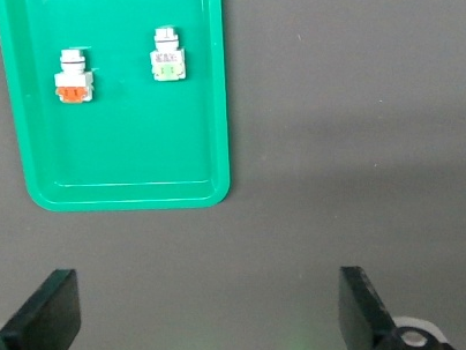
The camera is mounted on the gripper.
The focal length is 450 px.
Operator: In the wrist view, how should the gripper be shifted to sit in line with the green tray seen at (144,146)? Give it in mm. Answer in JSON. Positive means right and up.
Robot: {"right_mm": -114, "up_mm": 2}
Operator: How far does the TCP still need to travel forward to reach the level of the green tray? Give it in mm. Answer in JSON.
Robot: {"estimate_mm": 424}
